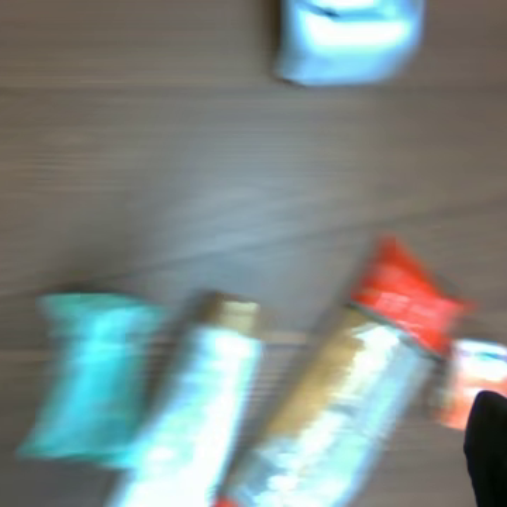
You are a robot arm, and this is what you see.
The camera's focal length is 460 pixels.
Input: you're the gripper. is the pale green plastic packet at (104, 324) less than 100 mm from your fingertips?
Output: No
Input: Should the hand be moved left or right to match up with the gold cap at (233, 311)? Answer in a sentence.
Output: Measured against the claw, the gold cap at (233, 311) lies right.
Input: Forward gap along the tool axis between gripper tips and the gold cap at (233, 311)? Roughly is fine. Answer in a sentence.
Output: The approach depth from the fingertips to the gold cap at (233, 311) is about 210 mm.
